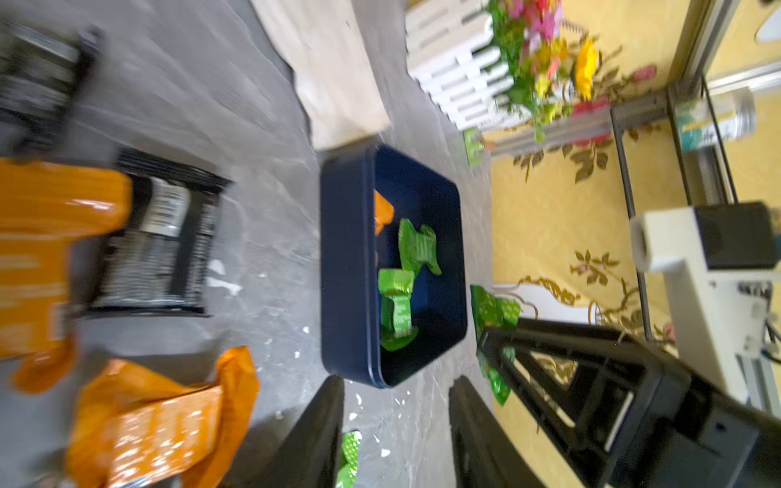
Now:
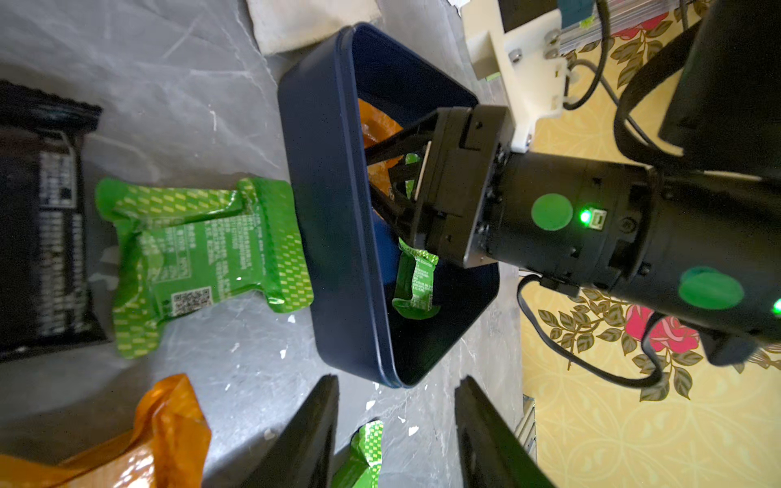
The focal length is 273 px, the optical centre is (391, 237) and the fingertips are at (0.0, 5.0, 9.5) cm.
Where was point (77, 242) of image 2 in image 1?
[209, 254]
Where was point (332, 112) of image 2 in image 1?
[355, 192]
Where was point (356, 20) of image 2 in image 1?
[374, 129]
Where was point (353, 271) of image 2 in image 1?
[356, 297]
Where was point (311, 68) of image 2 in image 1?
[345, 165]
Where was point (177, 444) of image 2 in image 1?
[235, 392]
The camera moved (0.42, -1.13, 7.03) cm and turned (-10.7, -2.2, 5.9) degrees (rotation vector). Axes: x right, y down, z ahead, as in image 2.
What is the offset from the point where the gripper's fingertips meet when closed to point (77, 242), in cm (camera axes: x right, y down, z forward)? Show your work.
Same point in image 1: (209, 254)
Lens distortion: small
With the camera's turn undone = (209, 254) rotated by (10.7, 2.2, -5.9) degrees = (224, 221)
Parallax in x = 224 - 77 = 147 px
Pixels from centre = 224 - 391 = -167 px
Depth = (focal length * move right - pixels from centre * move ahead) / parallax = (273 * 0.42 - (-167) * 7.03) / 147 = (114.66 - (-1174.01)) / 147 = 1288.67 / 147 = 8.8 cm
Right of the camera = (x - centre x) * depth / focal length = (77 - 391) * 8.8 / 273 = -10.1 cm
Down from the camera = (y - centre y) * depth / focal length = (242 - 237) * 8.8 / 273 = 0.2 cm
From the fingertips = (right, down, depth) - fingertips = (-10.1, 0.2, 8.8) - (0.0, 5.0, 9.5) = (-10.1, -4.8, -0.7) cm
Between the fingers? no
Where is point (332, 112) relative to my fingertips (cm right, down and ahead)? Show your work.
Same point in image 1: (355, 192)
Lens distortion: small
With the camera's turn undone = (355, 192) rotated by (10.7, 2.2, -5.9) degrees = (357, 141)
Parallax in y = 141 - 112 = 29 px
Pixels from centre = 141 - 237 = -96 px
Depth = (focal length * move down - pixels from centre * move ahead) / parallax = (273 * (-1.13) - (-96) * 7.03) / 29 = (-308.49 - (-674.88)) / 29 = 366.39 / 29 = 12.6 cm
Right of the camera: about -2.8 cm
Down from the camera: about -5.4 cm
From the fingertips = (right, down, depth) - fingertips = (-2.8, -5.4, 12.6) - (0.0, 5.0, 9.5) = (-2.8, -10.4, 3.1) cm
Between the fingers? no
